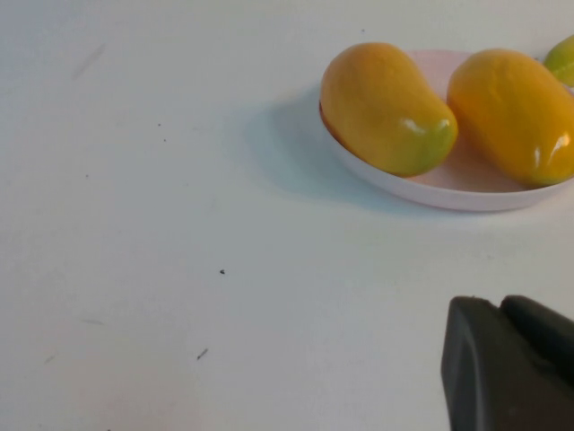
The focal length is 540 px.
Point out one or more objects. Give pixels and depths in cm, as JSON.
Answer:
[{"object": "pink plate", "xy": [448, 190], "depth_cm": 30.1}]

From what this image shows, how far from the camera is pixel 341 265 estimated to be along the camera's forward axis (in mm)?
289

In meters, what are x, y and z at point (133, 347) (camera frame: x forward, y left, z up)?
(0.252, 0.070, -0.058)

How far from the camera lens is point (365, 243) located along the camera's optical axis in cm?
30.1

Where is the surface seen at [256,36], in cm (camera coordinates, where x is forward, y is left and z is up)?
(49.6, 2.4, 17.0)

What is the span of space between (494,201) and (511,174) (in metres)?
0.022

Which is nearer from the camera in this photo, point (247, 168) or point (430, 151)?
point (430, 151)

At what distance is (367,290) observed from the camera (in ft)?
0.906

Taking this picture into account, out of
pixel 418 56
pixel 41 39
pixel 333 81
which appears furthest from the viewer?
pixel 41 39

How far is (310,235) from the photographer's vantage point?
0.306 m

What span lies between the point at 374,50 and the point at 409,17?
0.239 m

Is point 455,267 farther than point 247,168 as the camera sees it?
No

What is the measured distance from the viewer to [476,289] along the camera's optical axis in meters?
0.277

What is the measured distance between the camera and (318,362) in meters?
0.246

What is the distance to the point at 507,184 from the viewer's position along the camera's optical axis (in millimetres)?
324

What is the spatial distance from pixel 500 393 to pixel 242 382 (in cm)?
17.7

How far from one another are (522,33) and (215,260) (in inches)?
15.17

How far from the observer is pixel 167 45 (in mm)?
481
